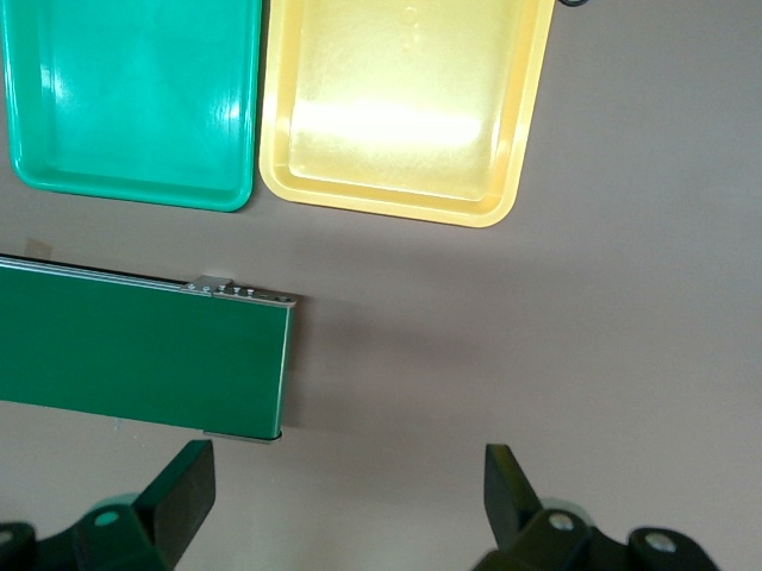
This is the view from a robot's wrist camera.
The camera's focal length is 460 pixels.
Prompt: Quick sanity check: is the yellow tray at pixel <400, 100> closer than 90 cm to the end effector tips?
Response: yes

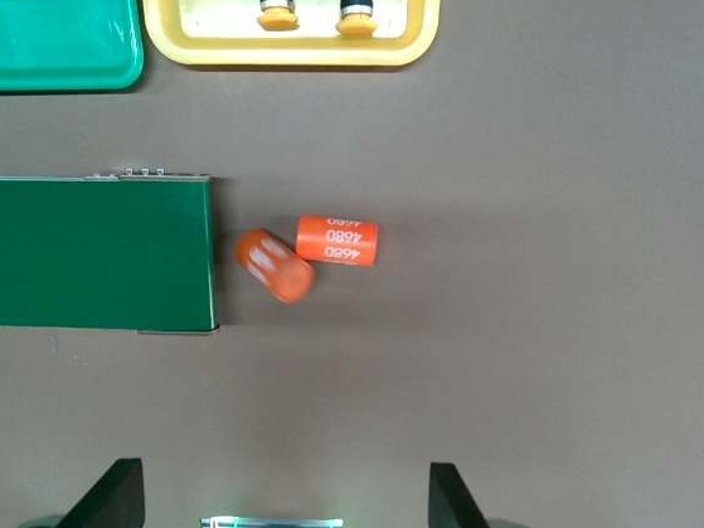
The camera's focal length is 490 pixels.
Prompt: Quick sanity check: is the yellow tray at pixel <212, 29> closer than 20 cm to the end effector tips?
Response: no

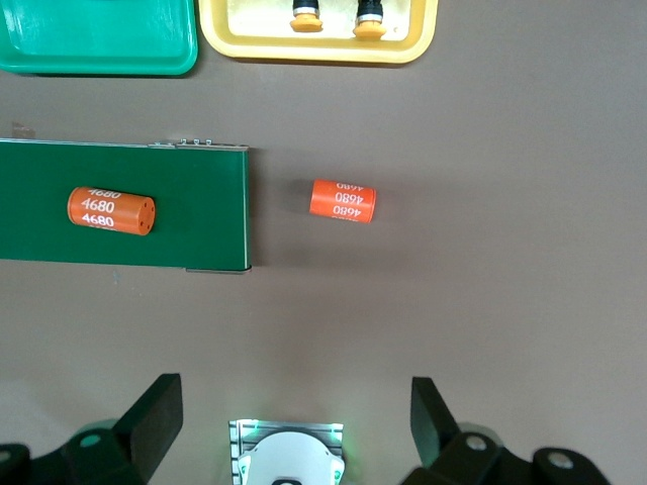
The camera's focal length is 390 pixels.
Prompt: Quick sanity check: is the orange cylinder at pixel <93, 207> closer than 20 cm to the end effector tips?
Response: no

